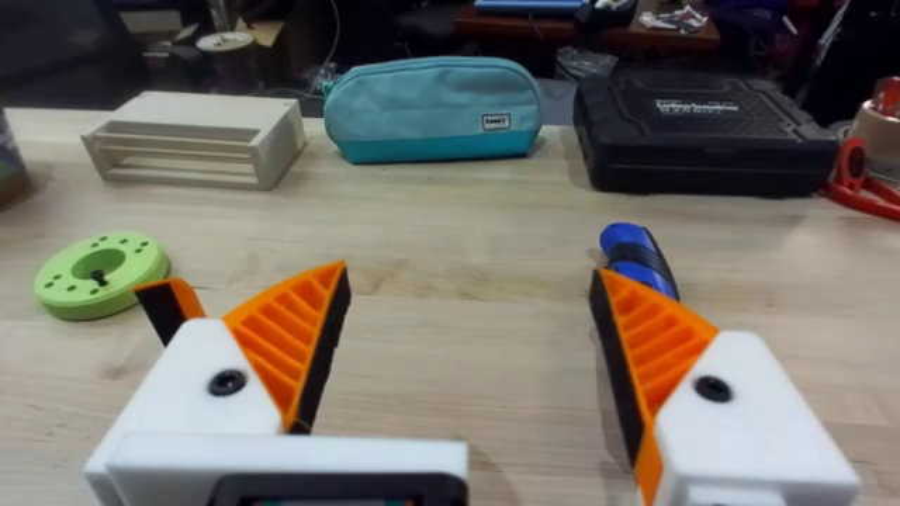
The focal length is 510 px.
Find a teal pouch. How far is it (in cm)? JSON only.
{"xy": [433, 107], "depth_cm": 54.5}
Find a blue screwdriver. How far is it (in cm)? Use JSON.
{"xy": [639, 259], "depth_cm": 38.5}
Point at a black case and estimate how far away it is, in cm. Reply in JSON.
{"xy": [702, 134], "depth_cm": 48.9}
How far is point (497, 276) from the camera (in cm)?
42.3
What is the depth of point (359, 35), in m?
2.952
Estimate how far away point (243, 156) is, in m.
0.514
